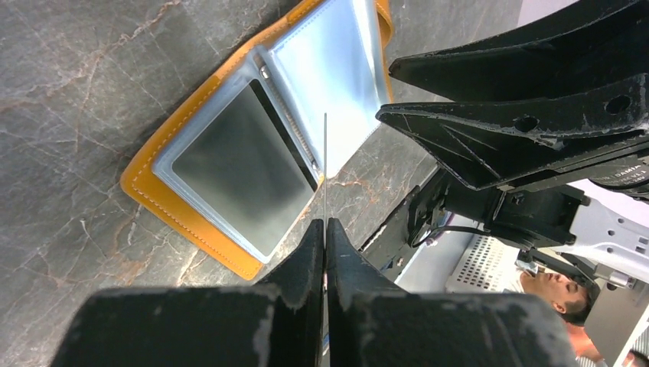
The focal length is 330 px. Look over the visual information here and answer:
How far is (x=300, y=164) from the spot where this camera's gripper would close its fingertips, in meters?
0.050

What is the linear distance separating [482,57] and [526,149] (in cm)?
5.6

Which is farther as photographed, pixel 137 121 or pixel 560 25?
pixel 560 25

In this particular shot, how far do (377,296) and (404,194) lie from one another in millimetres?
336

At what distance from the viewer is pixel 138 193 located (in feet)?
0.392

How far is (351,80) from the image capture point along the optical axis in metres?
0.186

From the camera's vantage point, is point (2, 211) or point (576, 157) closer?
point (2, 211)

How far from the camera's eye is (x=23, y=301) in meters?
0.110

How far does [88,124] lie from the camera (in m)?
0.109

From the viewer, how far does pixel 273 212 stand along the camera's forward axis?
0.181 metres

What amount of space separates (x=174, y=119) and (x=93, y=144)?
2.8 cm

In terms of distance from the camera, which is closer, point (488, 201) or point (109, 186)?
point (109, 186)

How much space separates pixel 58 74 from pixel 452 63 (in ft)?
0.599

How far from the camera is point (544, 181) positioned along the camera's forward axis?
180 millimetres

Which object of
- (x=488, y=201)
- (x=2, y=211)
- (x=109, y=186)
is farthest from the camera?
(x=488, y=201)

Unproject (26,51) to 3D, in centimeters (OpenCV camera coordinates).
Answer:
(-8.5, -3.7, 9.2)

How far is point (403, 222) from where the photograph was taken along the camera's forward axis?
1.275 feet

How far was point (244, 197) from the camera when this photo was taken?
16.0cm

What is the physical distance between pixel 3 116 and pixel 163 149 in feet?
0.141

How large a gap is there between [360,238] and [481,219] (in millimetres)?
193

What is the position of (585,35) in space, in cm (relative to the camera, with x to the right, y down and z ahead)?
(12.1, -7.1, 15.5)

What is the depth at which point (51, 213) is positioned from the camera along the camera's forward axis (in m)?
0.109

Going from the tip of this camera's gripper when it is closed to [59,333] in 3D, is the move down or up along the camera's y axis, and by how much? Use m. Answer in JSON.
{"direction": "down", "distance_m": 0.037}

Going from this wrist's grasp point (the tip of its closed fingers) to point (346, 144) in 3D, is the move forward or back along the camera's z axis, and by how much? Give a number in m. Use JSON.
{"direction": "forward", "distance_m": 0.060}

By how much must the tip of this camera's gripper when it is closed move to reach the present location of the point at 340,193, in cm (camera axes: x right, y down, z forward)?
(1.0, -1.2, 10.3)

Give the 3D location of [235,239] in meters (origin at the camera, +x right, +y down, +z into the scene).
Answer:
(-0.047, 0.027, 0.165)

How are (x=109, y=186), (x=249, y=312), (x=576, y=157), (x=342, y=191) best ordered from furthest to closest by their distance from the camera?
(x=342, y=191) → (x=576, y=157) → (x=109, y=186) → (x=249, y=312)
